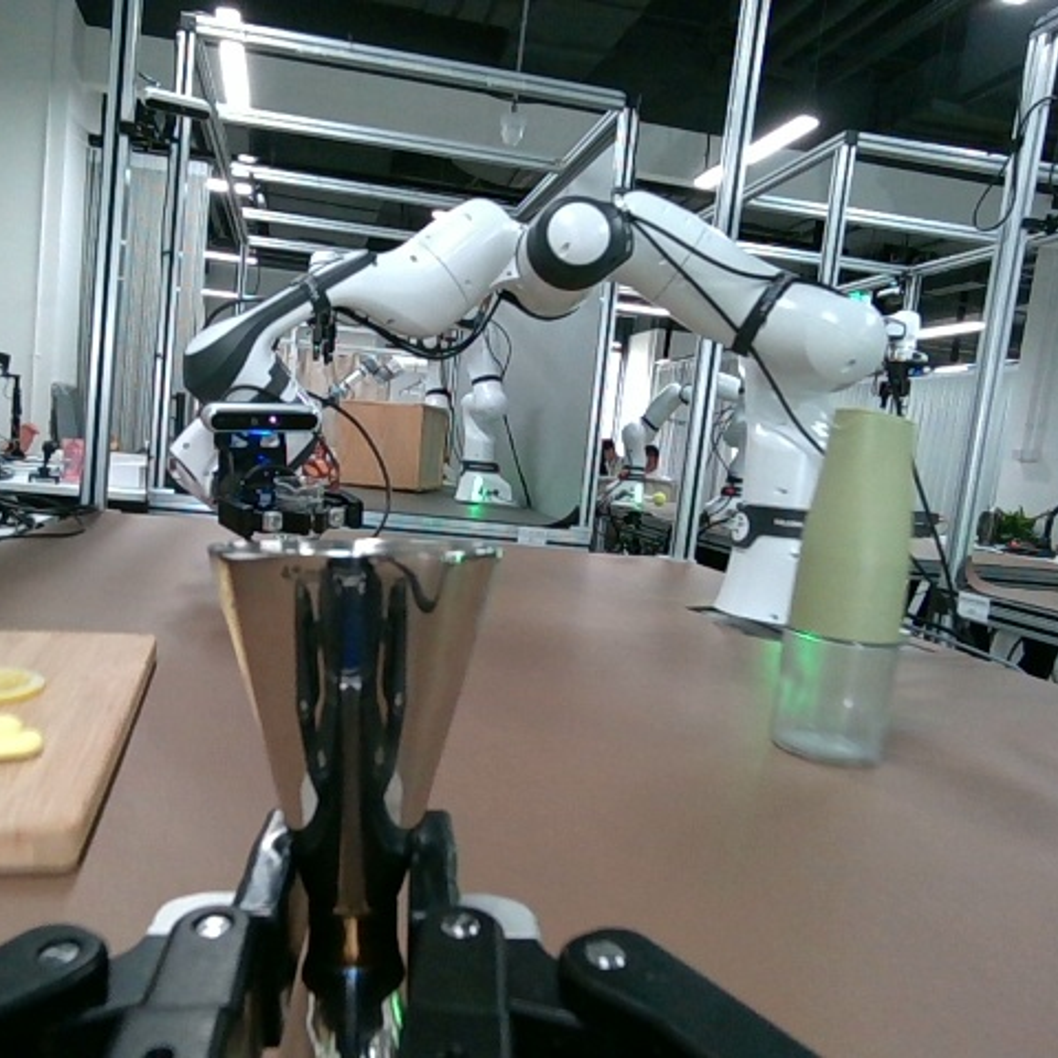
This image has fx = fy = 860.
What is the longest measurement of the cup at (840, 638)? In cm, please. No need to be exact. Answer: 23 centimetres.
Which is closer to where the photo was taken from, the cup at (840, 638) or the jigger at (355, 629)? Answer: The jigger.
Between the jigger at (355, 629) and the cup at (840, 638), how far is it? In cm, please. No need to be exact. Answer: 53 centimetres.
